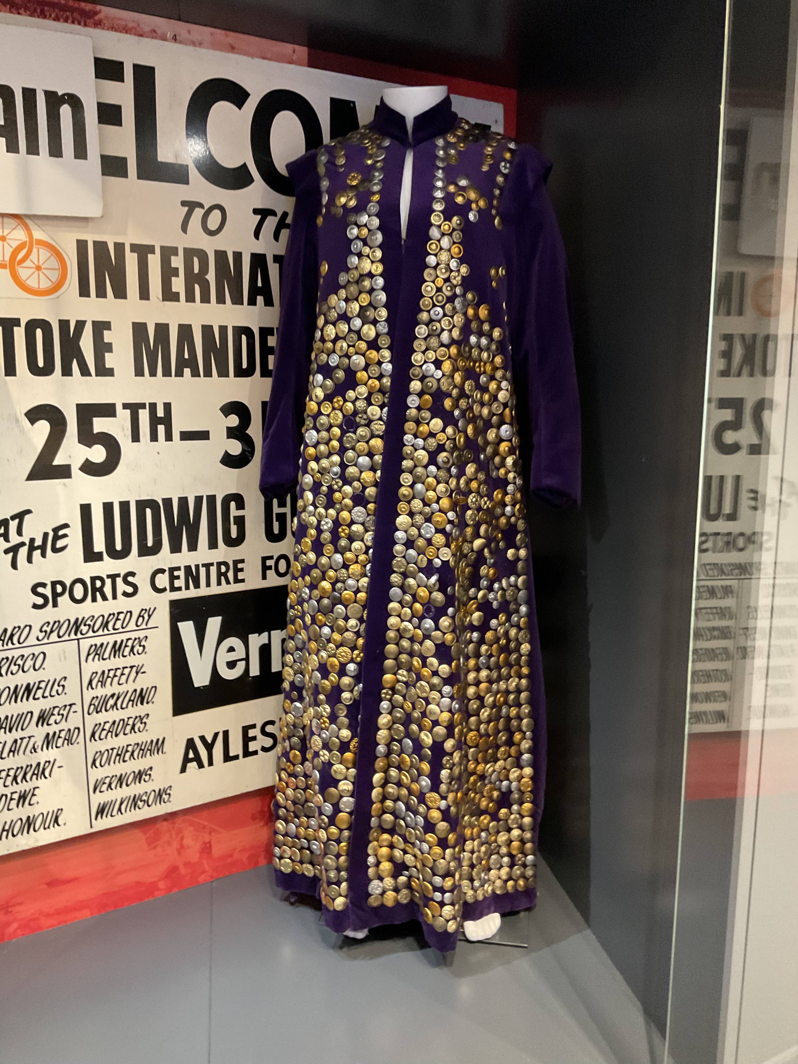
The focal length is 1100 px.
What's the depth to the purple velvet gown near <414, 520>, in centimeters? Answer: It's 188.1 cm away.
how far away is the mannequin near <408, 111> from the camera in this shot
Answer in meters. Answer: Maybe 1.881 m.
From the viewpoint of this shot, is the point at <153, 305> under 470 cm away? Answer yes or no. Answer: Yes.
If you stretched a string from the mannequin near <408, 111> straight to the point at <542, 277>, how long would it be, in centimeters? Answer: Roughly 36.5 cm in a straight line.
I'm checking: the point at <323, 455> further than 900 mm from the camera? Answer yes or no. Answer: Yes.
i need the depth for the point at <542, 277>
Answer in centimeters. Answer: 192.4 cm from the camera.
